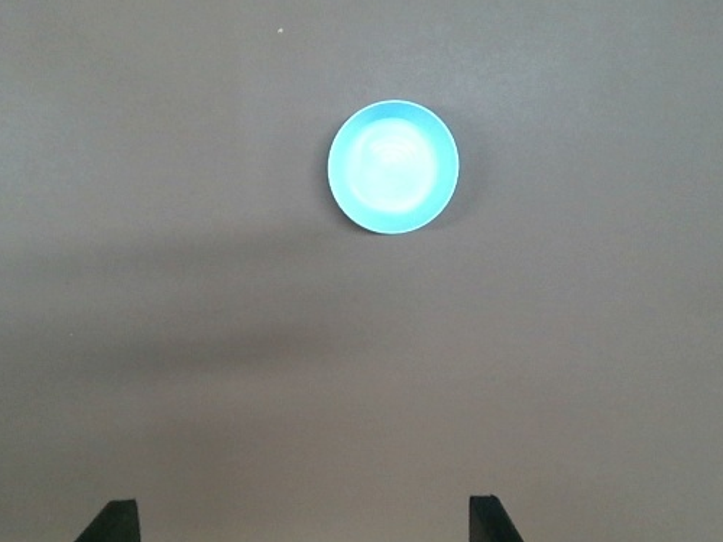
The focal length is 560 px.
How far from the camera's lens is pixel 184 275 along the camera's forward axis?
0.58 meters

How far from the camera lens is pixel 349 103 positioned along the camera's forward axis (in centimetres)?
54.7

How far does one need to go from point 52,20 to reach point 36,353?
13.46 inches

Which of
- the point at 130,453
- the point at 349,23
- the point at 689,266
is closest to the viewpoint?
the point at 349,23

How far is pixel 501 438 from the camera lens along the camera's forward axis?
2.018ft

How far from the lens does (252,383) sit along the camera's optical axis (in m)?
0.60

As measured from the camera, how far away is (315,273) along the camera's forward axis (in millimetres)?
580

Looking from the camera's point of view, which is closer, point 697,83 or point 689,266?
point 697,83

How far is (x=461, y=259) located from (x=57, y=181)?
1.379 ft

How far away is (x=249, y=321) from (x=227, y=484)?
0.20 metres

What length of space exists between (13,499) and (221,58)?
562 mm

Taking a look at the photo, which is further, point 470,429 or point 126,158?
point 470,429

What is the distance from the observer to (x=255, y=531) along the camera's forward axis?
0.64 meters

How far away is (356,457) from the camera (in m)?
0.62

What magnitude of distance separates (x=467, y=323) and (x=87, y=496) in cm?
48.7

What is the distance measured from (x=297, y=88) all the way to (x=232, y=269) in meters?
0.19

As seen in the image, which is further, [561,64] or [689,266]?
[689,266]

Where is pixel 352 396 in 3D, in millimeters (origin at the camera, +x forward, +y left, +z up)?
(606, 11, -138)

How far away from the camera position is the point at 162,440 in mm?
618

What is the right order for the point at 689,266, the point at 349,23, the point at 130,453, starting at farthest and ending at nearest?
the point at 130,453 > the point at 689,266 > the point at 349,23

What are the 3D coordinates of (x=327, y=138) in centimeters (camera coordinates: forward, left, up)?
(55.3, 3.4, 12.9)

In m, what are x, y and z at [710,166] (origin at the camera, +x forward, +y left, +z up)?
(0.556, -0.338, 0.100)

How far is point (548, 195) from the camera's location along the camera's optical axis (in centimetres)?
56.3
